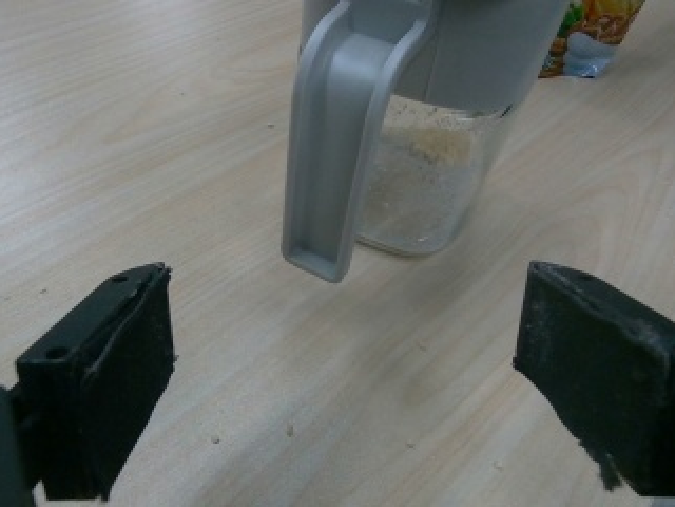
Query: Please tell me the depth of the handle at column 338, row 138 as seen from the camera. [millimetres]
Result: about 118 millimetres
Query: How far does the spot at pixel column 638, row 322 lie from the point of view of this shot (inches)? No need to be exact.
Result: about 3 inches
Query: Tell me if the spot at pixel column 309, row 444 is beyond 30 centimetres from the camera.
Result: no
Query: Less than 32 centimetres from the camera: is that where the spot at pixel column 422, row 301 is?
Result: yes
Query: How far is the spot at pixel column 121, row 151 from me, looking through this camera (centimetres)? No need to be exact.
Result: about 21 centimetres
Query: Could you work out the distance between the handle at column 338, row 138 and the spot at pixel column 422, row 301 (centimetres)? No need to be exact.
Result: about 8 centimetres
